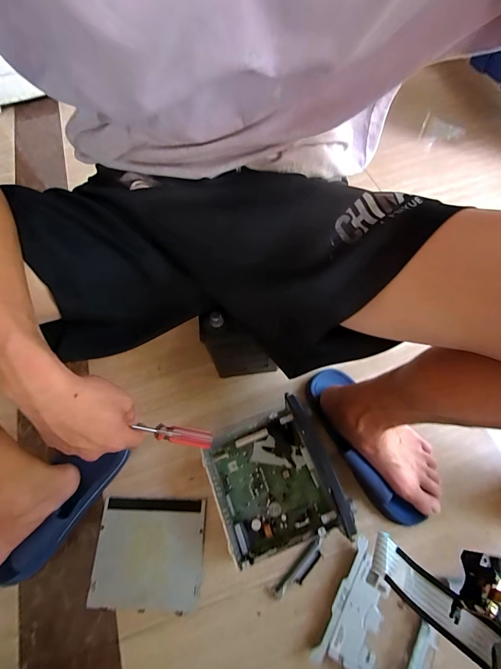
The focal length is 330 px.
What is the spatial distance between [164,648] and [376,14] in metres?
0.72

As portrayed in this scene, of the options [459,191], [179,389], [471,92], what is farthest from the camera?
[471,92]

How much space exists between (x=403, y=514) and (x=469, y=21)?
571 millimetres

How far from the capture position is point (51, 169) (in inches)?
38.65

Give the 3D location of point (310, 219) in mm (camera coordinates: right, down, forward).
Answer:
(62, -118, 340)

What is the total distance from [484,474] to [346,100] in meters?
0.61

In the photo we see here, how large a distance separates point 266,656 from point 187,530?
20.1 centimetres

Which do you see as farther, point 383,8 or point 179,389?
point 179,389

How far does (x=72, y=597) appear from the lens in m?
0.52

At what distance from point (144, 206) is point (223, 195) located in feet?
0.29

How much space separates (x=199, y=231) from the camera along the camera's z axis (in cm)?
36.7

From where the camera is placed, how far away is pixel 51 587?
525mm

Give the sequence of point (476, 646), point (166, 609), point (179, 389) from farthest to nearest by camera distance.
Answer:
point (179, 389), point (166, 609), point (476, 646)

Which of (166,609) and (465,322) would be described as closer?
(465,322)

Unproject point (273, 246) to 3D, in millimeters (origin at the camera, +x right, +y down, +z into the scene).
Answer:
(25, -96, 360)

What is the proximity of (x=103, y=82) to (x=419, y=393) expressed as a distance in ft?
1.45

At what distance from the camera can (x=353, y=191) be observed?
0.33 meters

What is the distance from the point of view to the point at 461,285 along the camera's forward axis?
27.2cm

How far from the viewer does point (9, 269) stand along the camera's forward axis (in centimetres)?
29.3

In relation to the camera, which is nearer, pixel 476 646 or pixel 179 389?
pixel 476 646

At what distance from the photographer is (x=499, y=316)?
0.857ft

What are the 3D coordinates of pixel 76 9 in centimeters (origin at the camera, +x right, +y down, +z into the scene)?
(-9.6, -18.0, 18.3)

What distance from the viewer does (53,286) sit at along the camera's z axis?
368mm
